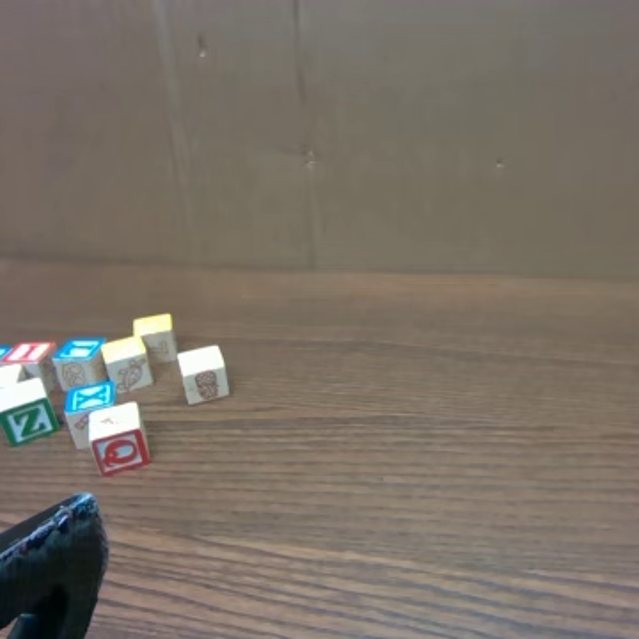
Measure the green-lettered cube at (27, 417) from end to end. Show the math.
Physical size: about 4.0 cm
Endpoints: (16, 383), (34, 439)
Size in pixels = sqrt((34 - 16)^2 + (439 - 383)^2) = 59 px
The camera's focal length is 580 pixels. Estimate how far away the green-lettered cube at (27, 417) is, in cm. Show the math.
Depth = focal length * physical size / size in pixels = 580 * 4.0 / 59 = 39.3 cm
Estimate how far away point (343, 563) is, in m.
0.300
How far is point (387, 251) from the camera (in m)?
0.626
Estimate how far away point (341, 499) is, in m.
0.340
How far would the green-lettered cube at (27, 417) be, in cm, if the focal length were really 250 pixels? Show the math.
Depth = focal length * physical size / size in pixels = 250 * 4.0 / 59 = 16.9 cm
